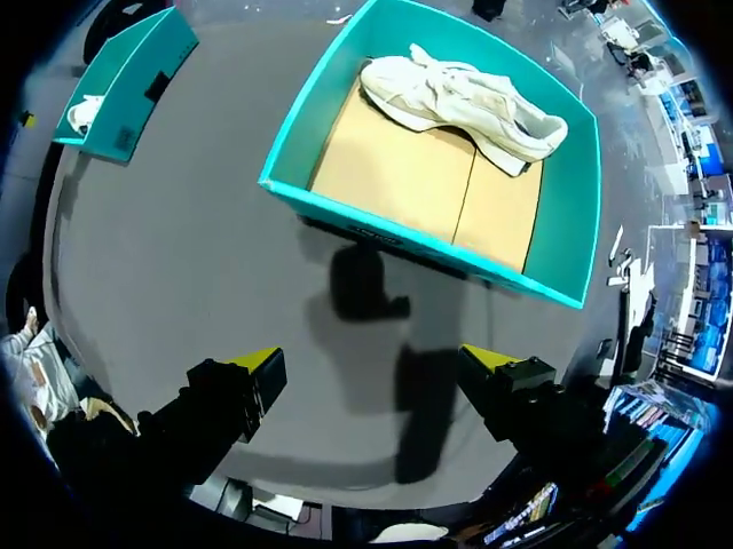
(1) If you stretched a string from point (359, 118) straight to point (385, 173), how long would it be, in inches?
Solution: About 3.6 in.
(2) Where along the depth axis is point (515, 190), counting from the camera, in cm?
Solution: About 32.8 cm.
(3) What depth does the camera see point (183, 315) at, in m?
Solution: About 0.297 m.
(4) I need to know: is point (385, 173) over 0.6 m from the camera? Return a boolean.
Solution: False
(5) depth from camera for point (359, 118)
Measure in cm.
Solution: About 29.8 cm.
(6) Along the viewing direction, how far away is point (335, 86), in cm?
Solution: About 22.2 cm.
